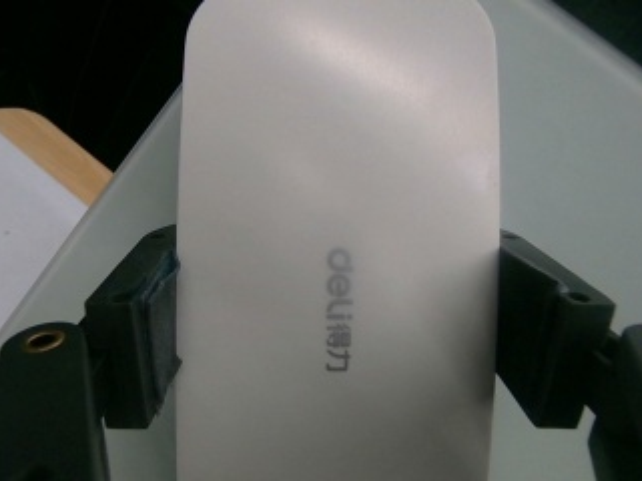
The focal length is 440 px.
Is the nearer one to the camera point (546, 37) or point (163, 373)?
point (163, 373)

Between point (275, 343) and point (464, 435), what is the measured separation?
4.1cm

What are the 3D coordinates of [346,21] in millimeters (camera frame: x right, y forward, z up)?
(5, 86, 43)

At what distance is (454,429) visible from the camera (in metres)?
0.086

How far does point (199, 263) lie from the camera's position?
0.084 m

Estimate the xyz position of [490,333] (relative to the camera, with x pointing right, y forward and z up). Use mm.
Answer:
(33, 87, -18)

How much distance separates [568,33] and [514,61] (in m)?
0.014

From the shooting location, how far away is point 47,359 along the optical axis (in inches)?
2.32

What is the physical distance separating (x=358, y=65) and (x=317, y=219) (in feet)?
0.103

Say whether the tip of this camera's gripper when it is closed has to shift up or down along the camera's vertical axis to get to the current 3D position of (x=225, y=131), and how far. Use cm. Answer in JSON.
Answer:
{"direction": "up", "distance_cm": 2.8}

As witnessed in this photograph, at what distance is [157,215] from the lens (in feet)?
0.379

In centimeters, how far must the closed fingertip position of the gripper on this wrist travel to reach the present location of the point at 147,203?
5.1

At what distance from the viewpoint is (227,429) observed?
84 mm

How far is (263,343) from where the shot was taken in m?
0.085

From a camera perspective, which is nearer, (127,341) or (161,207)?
(127,341)

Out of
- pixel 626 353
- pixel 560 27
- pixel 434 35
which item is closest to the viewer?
pixel 626 353

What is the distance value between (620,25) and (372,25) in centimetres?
191.6

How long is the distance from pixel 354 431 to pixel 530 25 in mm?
109

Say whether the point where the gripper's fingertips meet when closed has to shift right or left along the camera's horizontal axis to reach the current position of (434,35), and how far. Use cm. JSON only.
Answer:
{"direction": "right", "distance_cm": 2.1}

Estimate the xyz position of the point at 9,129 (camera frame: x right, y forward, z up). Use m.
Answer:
(-0.313, 0.414, 0.112)

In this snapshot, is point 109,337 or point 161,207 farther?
point 161,207

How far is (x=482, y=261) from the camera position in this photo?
0.087 m

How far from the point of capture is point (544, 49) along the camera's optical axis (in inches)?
4.60

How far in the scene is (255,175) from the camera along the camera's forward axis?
0.085 m

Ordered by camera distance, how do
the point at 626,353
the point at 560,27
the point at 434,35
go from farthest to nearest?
1. the point at 560,27
2. the point at 434,35
3. the point at 626,353

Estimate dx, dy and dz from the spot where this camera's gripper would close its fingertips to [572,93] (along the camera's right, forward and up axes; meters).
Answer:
(0.064, 0.005, 0.045)
